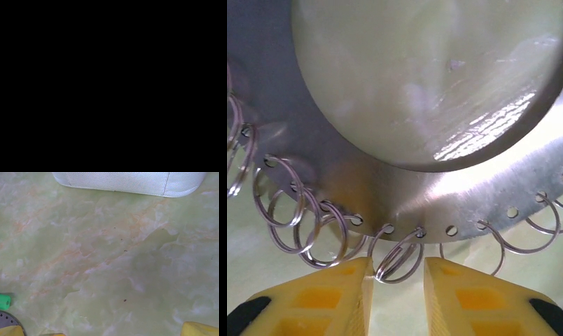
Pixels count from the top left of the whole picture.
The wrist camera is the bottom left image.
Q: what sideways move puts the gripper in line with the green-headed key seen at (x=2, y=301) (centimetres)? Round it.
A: Roughly 15 cm to the left for the green-headed key seen at (x=2, y=301).
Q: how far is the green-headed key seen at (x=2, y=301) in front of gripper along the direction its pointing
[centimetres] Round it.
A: Looks like 13 cm.
